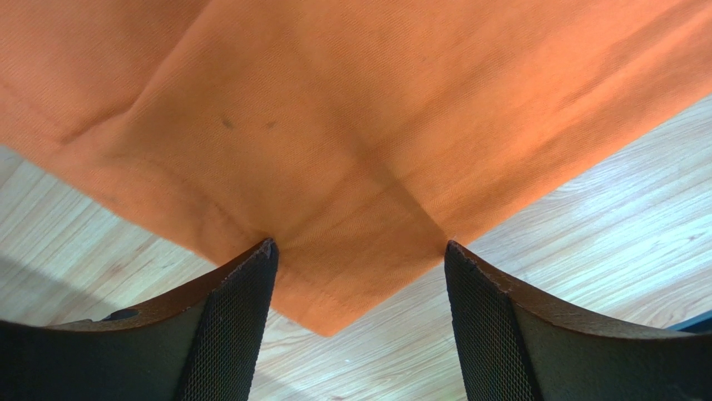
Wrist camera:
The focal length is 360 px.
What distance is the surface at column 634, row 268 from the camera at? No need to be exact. 19 centimetres
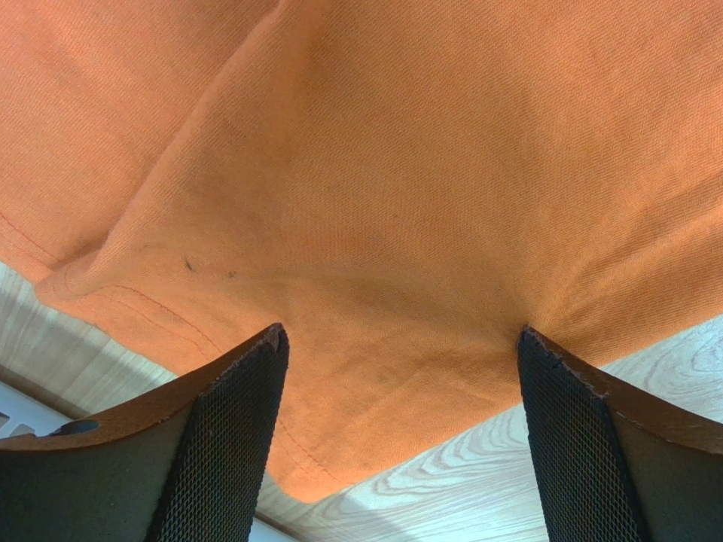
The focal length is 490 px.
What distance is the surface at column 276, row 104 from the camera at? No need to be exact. 11 centimetres
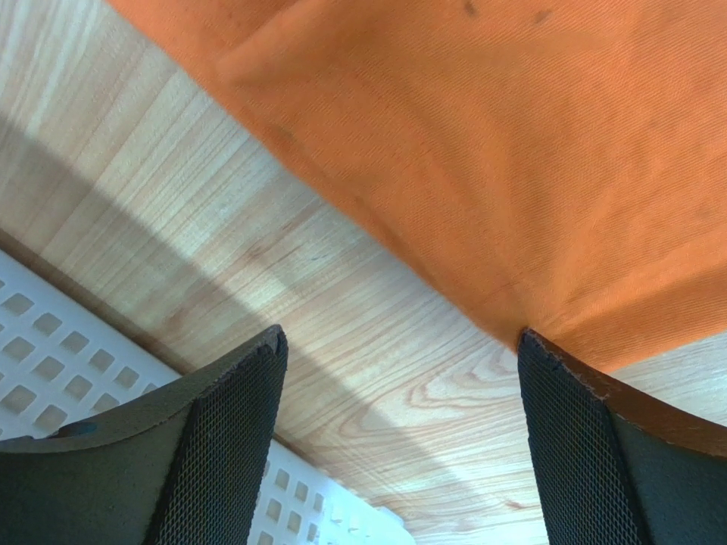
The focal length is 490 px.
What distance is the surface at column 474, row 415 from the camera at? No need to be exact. 18 centimetres
